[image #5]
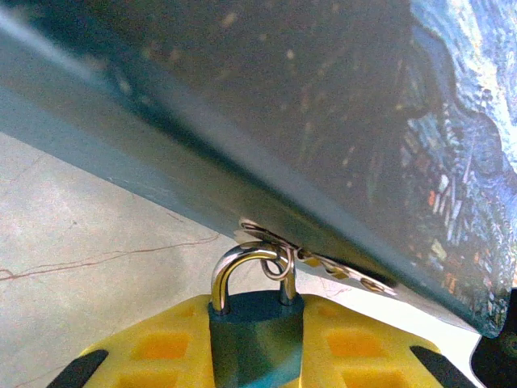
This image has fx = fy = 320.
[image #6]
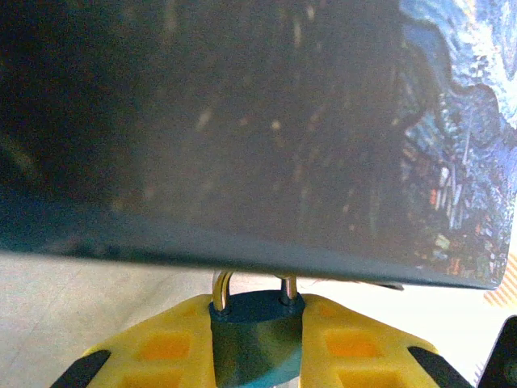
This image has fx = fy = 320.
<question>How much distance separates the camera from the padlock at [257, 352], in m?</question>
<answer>0.079</answer>
